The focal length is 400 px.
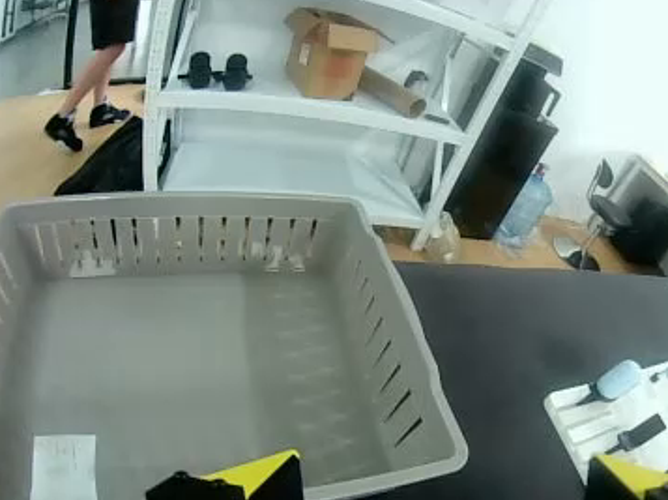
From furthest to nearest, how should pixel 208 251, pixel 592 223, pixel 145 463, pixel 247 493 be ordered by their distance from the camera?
pixel 592 223 → pixel 208 251 → pixel 145 463 → pixel 247 493

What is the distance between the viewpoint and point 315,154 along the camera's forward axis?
6.177 ft

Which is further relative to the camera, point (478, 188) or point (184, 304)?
point (478, 188)

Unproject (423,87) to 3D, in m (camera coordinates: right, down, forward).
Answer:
(0.336, -0.698, 1.541)

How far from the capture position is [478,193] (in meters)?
1.75

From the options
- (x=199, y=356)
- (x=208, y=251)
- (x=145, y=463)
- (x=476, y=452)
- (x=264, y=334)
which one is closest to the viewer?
(x=145, y=463)

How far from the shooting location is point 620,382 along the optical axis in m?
0.29

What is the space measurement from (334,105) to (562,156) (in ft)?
5.20

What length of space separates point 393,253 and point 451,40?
3.332 ft

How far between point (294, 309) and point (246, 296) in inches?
1.80

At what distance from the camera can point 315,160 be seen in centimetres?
183.9

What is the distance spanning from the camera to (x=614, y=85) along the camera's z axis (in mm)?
1711

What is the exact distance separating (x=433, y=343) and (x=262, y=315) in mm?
155

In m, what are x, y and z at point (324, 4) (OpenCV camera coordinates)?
(-0.108, -0.994, 1.387)

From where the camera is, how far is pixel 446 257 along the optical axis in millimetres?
1688

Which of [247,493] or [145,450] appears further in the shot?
[145,450]

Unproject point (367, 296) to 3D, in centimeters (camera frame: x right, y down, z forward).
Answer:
(2.6, 3.6, 30.2)

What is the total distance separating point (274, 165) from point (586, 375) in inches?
61.68

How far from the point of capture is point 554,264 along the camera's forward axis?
1963mm

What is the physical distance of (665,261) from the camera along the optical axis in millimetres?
2208

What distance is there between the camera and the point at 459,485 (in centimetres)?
23.4

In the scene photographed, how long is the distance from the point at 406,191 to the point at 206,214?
5.148 ft

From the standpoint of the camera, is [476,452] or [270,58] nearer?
[476,452]
